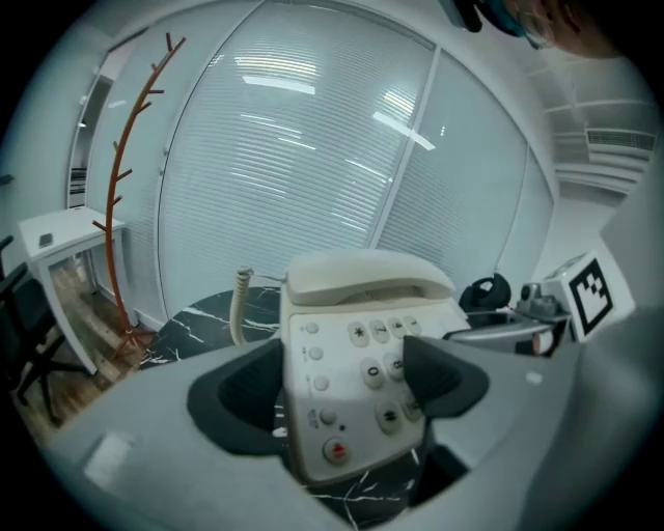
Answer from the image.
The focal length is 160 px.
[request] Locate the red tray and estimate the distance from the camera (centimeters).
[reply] I can't see the red tray here.
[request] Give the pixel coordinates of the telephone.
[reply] (354, 311)
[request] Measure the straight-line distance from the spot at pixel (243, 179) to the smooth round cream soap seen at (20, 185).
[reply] I can't find the smooth round cream soap in this picture.
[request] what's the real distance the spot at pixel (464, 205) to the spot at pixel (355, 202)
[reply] ~66.7 centimetres
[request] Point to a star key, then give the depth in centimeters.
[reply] (358, 332), 10.0 centimetres
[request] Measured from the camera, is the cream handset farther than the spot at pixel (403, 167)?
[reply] no
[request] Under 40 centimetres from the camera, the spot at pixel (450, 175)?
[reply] no
